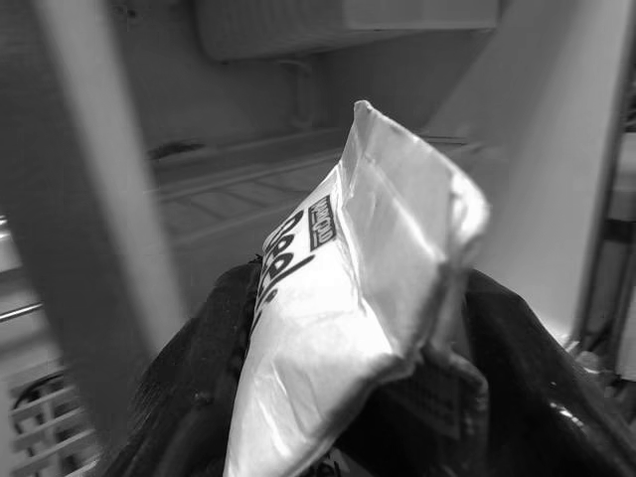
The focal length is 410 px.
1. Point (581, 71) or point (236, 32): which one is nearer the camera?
point (581, 71)
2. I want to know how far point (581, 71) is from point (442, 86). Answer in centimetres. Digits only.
12.8
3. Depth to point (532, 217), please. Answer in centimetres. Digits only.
39.5
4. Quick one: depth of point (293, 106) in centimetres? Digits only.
53.9
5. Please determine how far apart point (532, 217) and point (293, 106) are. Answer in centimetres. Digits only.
32.4
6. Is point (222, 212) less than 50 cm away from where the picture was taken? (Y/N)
Y
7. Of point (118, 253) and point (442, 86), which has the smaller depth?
point (118, 253)
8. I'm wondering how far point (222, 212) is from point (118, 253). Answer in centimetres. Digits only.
20.8
